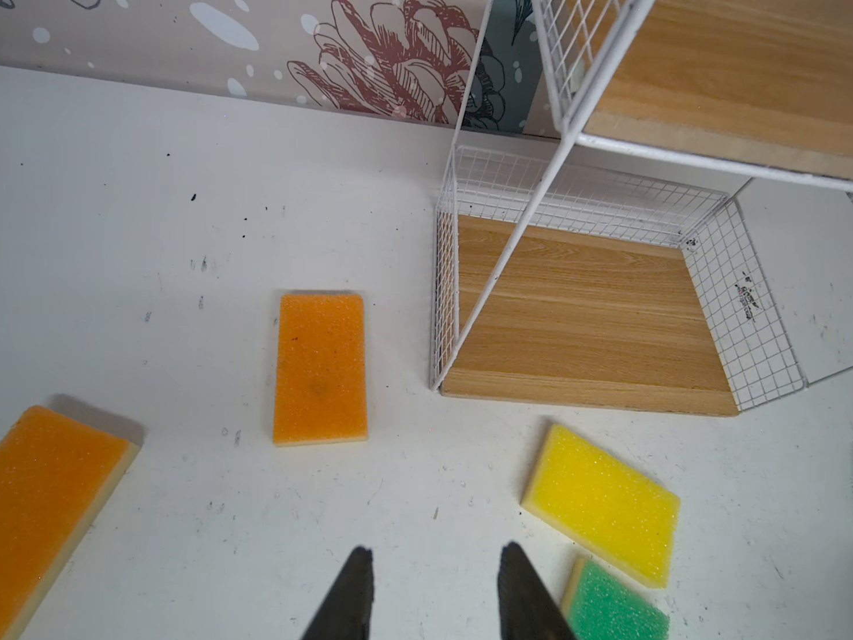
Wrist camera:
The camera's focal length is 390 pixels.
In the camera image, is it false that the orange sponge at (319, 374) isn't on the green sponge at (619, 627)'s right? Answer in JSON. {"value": "no"}
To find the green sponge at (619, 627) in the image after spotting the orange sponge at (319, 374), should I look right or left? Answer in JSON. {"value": "right"}
